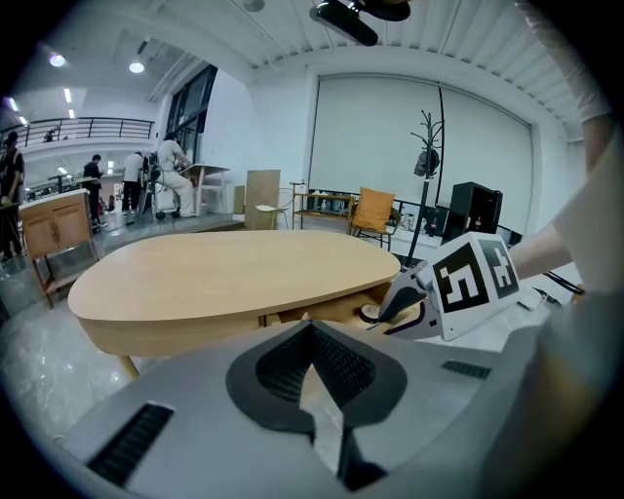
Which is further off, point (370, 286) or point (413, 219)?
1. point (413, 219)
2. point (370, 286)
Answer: 1. point (413, 219)
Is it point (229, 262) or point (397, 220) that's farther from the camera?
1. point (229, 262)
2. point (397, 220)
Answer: 2. point (397, 220)
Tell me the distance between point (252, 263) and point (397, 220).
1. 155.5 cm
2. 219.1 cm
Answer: 1. 155.5 cm
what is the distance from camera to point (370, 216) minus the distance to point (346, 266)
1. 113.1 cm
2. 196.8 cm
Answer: 1. 113.1 cm
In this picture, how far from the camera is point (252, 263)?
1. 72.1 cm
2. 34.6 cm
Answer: 2. 34.6 cm
